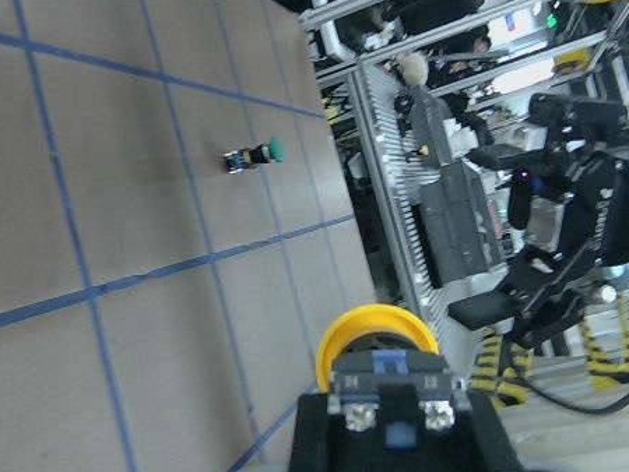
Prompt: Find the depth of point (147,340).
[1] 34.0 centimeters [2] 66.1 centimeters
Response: 2

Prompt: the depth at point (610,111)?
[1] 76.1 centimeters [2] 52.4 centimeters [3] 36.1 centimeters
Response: 3

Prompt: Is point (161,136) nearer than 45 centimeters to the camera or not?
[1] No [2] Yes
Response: 1

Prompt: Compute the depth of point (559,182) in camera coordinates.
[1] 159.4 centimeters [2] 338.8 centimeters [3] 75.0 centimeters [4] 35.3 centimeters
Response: 4

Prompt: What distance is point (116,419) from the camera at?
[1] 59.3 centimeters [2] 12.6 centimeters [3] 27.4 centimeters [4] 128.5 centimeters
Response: 1

